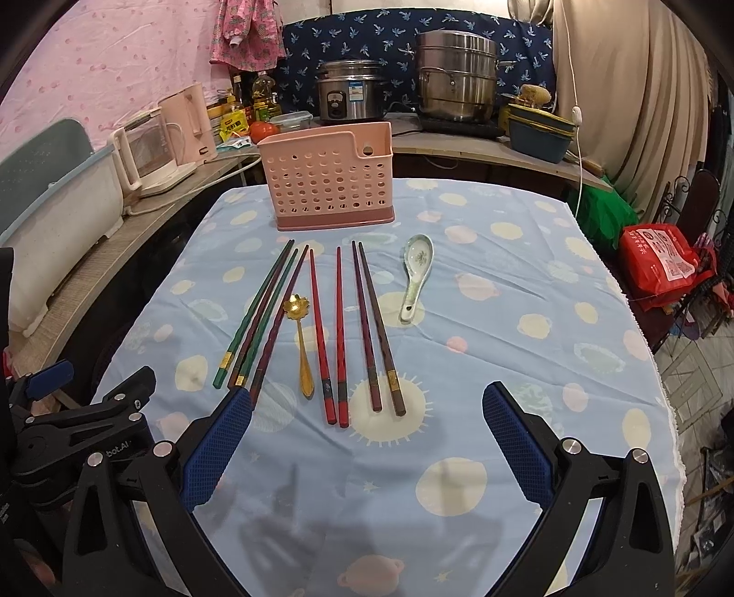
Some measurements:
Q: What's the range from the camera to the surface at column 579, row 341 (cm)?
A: about 24.1 centimetres
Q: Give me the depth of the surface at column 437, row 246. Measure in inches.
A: about 14.2 inches
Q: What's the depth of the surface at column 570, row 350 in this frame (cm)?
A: about 23.5 centimetres
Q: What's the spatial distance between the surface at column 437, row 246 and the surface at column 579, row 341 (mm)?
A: about 214 millimetres
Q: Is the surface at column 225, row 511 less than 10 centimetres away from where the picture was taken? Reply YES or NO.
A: NO
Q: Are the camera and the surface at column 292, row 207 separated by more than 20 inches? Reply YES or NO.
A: NO
